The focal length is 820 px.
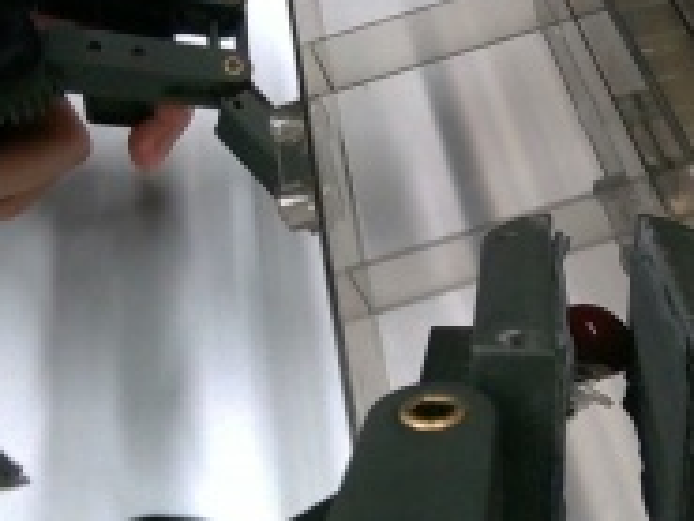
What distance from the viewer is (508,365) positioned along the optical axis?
0.248 ft

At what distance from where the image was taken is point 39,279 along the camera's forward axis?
305 mm

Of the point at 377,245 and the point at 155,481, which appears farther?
the point at 377,245

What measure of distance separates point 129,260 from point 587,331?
0.225 meters

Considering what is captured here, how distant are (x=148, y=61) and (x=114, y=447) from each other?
0.376 feet

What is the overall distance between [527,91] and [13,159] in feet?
0.556

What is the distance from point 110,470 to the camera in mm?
256

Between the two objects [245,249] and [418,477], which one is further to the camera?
[245,249]

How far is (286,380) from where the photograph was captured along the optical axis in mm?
256

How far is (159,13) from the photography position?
229 mm

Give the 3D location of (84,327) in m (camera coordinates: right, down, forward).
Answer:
(-0.083, 0.022, 0.288)

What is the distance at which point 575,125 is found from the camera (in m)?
0.280

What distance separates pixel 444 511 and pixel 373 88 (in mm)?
270

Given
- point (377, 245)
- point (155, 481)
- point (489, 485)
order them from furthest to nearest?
point (377, 245) > point (155, 481) > point (489, 485)

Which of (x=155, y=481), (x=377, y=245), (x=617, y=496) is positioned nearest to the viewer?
(x=617, y=496)

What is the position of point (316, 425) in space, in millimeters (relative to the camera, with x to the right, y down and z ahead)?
(-7, 48, 245)

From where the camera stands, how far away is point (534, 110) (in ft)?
0.947

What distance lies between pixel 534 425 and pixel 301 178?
0.389 feet

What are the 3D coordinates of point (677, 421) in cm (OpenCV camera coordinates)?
(3.2, 1.6, 7.5)

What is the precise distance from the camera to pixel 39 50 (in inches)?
8.46

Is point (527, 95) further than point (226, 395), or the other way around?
point (527, 95)

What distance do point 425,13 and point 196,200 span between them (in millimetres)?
130

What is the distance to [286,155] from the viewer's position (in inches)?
7.56
